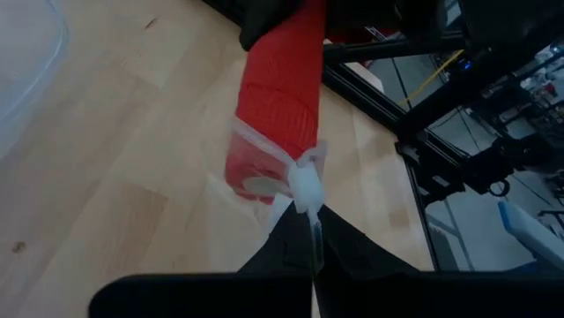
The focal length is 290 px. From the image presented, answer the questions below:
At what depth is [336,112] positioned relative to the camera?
0.43 metres

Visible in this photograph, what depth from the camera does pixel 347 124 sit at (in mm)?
437

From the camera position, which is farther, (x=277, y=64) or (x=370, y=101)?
(x=370, y=101)

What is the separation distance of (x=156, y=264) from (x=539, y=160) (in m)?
0.67

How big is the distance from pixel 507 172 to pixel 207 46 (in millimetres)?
629

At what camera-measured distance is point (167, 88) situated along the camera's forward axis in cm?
26.3

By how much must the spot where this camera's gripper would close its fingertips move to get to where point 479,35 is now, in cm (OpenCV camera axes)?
(7.8, -7.5, 1.7)

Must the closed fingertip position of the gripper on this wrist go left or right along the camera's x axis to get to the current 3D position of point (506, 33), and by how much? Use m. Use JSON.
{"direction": "right", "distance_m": 0.086}

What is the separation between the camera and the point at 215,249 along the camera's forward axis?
0.673ft

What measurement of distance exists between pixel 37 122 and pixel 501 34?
26.2cm

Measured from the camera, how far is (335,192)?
0.33 metres

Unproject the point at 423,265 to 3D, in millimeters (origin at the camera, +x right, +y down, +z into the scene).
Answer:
(174, 129, 353)

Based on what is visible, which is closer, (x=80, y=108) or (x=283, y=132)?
(x=283, y=132)

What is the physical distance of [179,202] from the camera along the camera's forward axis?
20.9 cm

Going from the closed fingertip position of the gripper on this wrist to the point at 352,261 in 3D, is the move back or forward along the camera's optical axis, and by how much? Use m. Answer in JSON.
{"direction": "back", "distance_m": 0.048}

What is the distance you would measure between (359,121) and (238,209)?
11.91 inches

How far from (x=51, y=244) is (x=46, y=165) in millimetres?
50

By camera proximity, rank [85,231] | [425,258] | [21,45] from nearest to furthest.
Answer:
[85,231]
[21,45]
[425,258]

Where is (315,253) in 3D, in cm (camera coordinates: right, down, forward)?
(0.9, 2.7, 8.3)

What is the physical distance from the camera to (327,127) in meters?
0.40

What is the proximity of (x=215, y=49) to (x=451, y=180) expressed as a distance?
1.743 ft

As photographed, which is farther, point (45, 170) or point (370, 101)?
point (370, 101)

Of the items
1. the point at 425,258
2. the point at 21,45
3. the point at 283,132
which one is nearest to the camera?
the point at 283,132

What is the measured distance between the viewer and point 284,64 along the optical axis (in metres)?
0.14

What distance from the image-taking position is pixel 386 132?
50.8 cm

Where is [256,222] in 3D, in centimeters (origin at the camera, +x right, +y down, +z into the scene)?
(-2.3, 5.1, 24.0)

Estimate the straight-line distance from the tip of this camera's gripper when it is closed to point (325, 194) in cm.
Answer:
20.9
